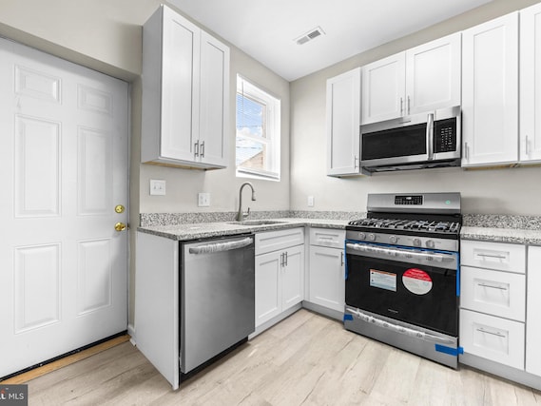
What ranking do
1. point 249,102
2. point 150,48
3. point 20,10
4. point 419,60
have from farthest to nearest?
point 249,102, point 419,60, point 150,48, point 20,10

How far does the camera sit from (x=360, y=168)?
8.46 ft

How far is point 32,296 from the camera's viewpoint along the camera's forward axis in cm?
163

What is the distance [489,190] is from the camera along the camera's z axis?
2179mm

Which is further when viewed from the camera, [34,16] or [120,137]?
[120,137]

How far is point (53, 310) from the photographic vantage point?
1717 mm

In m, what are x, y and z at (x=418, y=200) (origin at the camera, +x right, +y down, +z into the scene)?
(1.35, -0.03, 2.33)

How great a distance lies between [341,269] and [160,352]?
1590 mm

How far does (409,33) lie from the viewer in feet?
8.46

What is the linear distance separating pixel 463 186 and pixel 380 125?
0.91 m

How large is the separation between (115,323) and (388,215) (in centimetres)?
261

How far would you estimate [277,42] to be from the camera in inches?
106

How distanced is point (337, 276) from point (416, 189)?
1171mm

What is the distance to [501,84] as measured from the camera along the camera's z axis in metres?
1.90

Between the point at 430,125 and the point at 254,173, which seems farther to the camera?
the point at 254,173

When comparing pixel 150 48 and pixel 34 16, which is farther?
pixel 150 48

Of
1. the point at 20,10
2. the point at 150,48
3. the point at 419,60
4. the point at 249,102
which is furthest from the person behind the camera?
the point at 249,102

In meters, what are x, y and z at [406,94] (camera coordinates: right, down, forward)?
(1.23, -0.98, 2.31)

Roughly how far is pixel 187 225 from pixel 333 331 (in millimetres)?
1567

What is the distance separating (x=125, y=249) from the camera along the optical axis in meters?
2.07

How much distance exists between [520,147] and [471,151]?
0.28 metres

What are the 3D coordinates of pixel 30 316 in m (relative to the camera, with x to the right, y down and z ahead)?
(-1.57, 0.74, 1.63)

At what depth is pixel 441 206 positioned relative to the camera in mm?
2223
